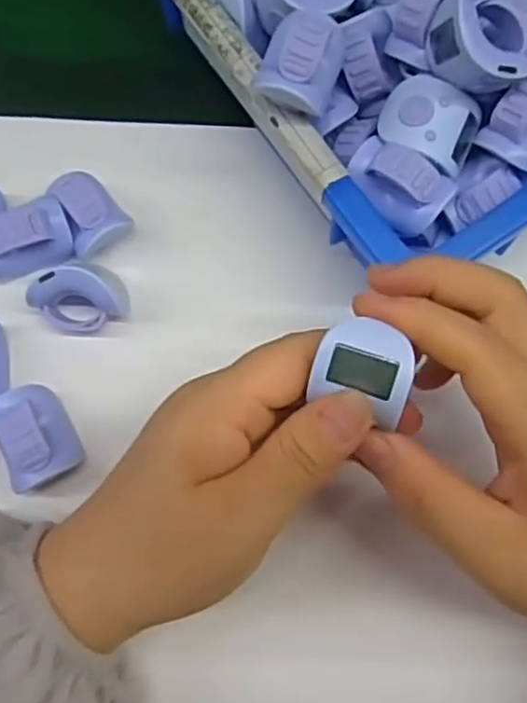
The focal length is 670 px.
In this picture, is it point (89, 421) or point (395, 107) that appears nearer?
point (395, 107)

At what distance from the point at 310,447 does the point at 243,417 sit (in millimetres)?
23

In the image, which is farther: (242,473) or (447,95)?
(447,95)

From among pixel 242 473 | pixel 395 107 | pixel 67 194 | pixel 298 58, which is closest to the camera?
pixel 242 473

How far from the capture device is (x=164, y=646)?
274 millimetres

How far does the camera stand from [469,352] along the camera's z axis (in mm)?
202

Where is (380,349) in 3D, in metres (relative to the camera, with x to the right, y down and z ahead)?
(0.036, -0.001, 0.209)

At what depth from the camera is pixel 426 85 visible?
0.262m

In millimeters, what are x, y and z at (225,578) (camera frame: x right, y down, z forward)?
(-12, 69, 208)

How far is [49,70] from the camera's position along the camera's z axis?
140.7cm

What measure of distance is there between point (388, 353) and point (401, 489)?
44 millimetres

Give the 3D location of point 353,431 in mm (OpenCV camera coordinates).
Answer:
(28, 25, 210)

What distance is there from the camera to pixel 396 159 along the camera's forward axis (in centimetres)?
25.4

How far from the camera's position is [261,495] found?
20.3cm

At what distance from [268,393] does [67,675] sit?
10.4 centimetres

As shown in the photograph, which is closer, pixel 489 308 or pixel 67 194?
pixel 489 308

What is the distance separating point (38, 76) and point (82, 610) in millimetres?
1430

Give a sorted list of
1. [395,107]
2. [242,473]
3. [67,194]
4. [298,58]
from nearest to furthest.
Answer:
[242,473]
[298,58]
[395,107]
[67,194]

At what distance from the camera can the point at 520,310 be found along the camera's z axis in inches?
8.62

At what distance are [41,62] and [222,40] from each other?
1302 mm

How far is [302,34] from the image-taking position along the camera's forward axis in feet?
0.786

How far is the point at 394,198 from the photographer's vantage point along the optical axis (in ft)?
0.883

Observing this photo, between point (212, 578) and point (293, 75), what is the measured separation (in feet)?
0.577
